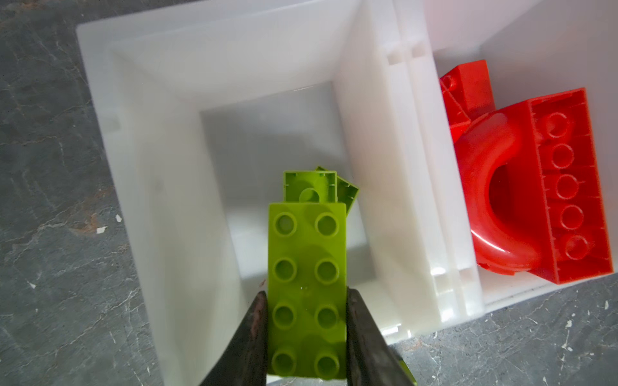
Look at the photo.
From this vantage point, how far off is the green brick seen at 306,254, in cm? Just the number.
8.6
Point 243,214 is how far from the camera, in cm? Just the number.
15.8
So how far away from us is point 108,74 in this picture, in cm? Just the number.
7.9
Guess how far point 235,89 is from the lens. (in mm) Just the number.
137
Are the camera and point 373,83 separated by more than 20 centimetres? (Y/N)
N.
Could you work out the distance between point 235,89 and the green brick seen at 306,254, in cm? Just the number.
10.7
